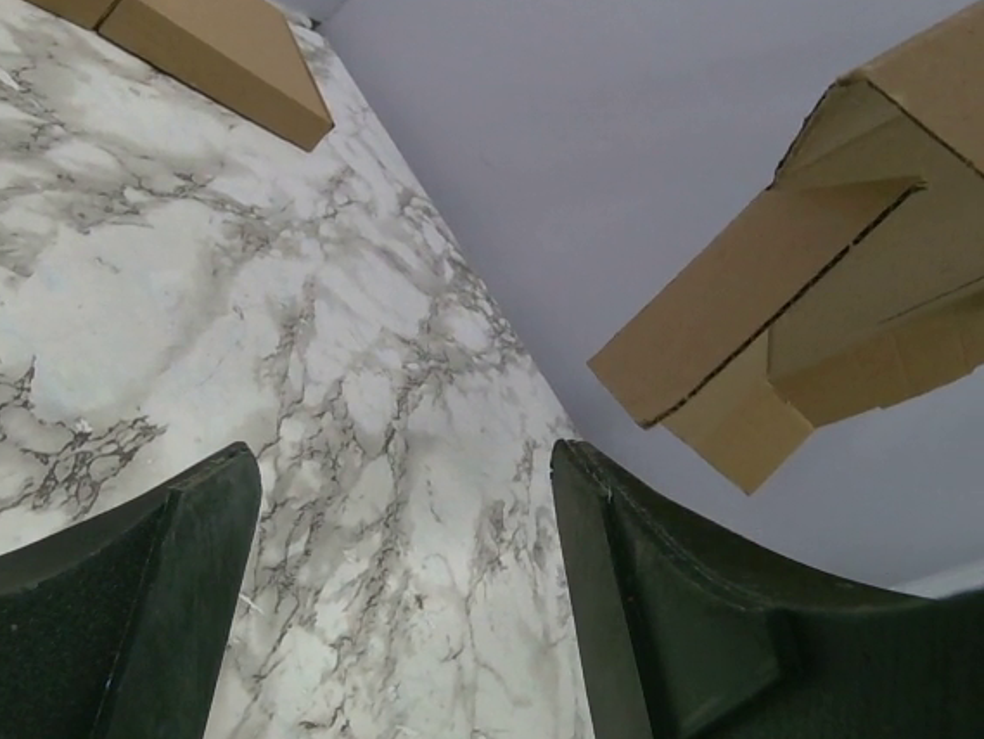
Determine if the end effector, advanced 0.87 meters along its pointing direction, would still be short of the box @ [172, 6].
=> no
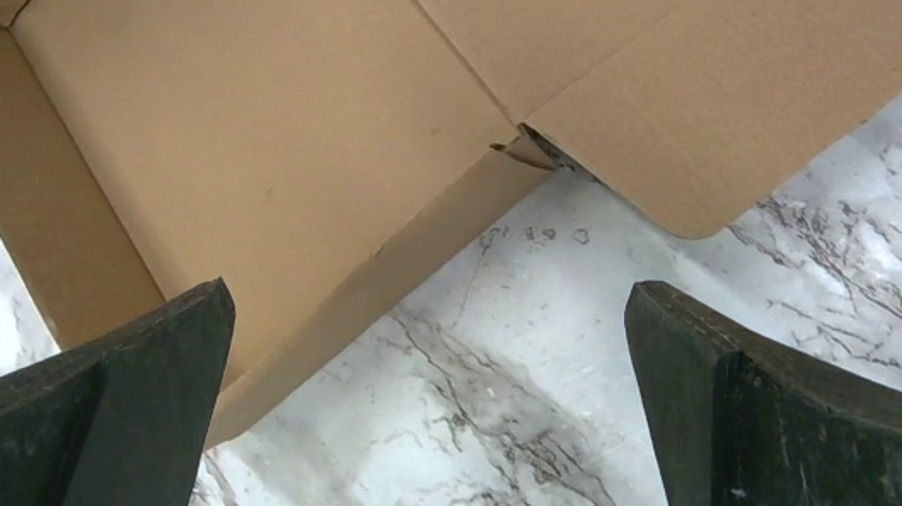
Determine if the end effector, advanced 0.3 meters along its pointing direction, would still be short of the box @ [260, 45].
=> no
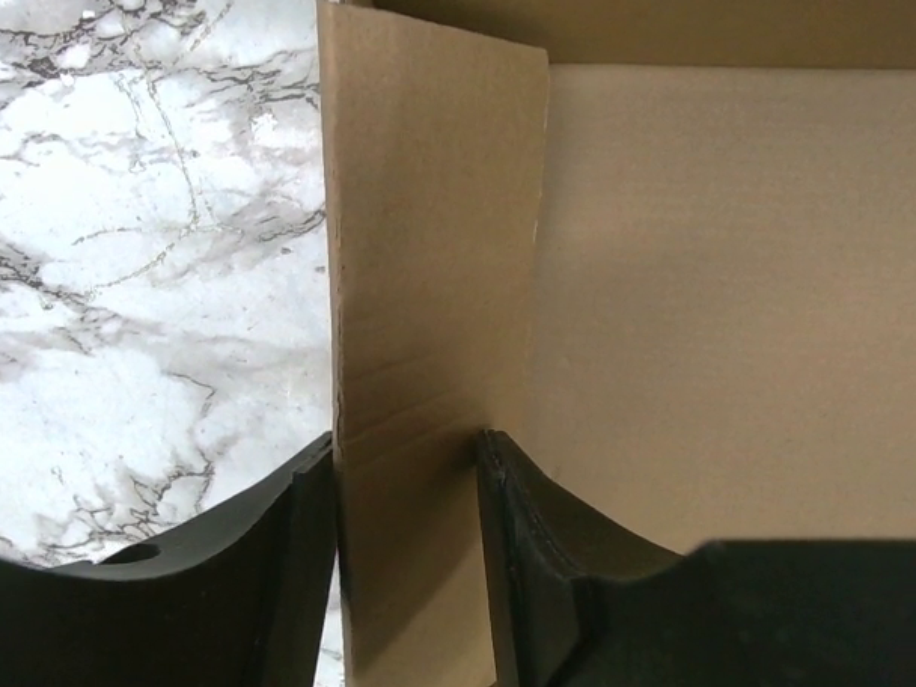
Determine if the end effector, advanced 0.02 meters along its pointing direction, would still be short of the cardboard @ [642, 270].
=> yes
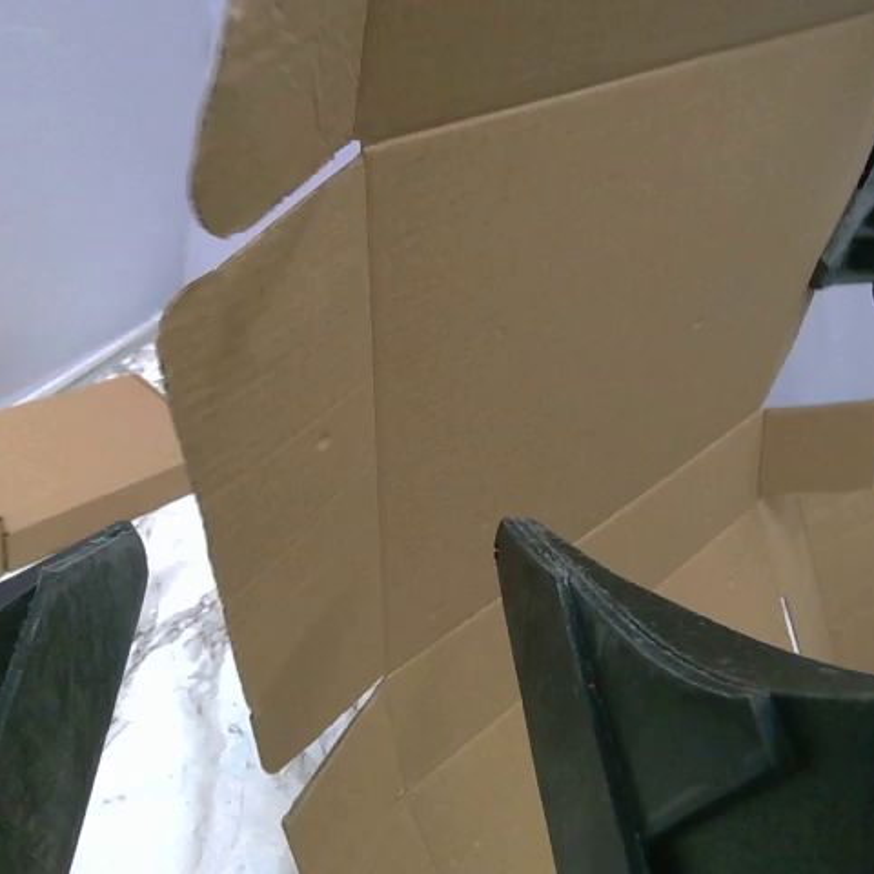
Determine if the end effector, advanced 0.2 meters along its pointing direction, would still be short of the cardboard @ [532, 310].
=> no
